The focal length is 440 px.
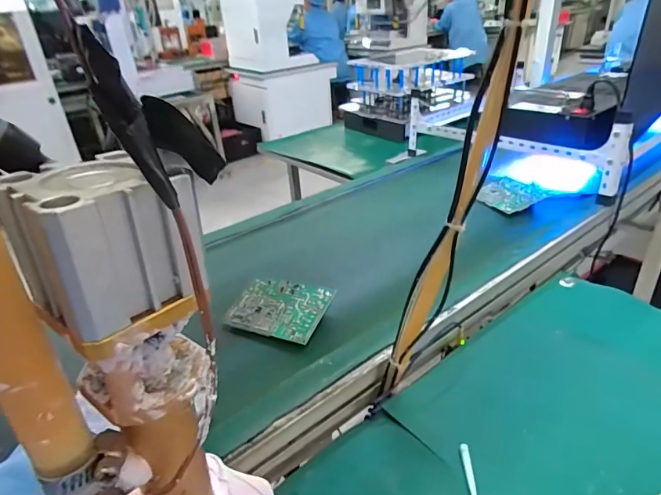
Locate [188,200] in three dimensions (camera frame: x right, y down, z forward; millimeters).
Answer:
(-38, -13, 118)

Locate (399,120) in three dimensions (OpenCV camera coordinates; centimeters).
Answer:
(23.1, -42.3, 145.6)

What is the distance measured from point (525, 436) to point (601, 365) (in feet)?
0.523

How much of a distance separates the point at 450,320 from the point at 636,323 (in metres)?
0.248

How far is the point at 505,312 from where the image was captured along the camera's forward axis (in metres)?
0.654

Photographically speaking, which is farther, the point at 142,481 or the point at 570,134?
the point at 570,134

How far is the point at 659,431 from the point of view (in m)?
0.465

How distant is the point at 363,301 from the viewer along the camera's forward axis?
63.3 cm

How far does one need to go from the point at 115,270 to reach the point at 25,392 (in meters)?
0.040

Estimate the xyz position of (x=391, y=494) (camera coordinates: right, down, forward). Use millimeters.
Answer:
(61, 248, 440)

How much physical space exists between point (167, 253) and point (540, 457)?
478mm

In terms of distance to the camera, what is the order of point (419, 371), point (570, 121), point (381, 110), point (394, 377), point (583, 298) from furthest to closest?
point (381, 110)
point (570, 121)
point (583, 298)
point (419, 371)
point (394, 377)

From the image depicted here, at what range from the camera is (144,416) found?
13.4 centimetres

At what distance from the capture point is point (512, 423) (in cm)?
49.7

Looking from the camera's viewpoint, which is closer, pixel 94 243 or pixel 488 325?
pixel 94 243

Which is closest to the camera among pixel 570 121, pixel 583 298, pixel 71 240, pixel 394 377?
pixel 71 240

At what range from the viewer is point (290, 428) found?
18.51 inches

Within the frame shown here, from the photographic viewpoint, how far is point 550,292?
2.228 feet

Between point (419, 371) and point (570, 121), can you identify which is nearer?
point (419, 371)

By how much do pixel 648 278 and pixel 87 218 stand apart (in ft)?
5.225

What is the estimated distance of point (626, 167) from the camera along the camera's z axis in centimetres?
82.8

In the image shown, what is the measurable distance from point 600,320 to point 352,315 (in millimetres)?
344

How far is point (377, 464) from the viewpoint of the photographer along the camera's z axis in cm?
46.8
